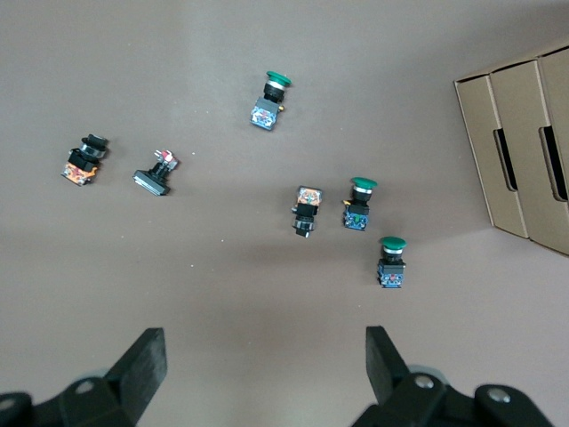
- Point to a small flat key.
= can't see any small flat key
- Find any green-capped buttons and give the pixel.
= column 357, row 205
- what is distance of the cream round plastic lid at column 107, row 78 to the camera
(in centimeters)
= not in the image
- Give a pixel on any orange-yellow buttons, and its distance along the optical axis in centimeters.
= no orange-yellow buttons in view
